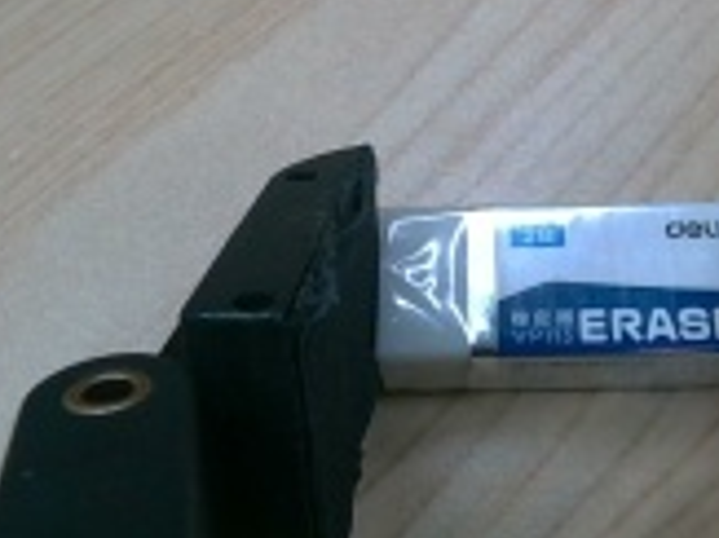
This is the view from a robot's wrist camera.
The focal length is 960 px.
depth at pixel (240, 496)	78 mm.
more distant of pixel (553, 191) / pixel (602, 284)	Pixel (553, 191).
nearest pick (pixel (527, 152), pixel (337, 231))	Pixel (337, 231).
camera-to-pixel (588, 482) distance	99 mm.
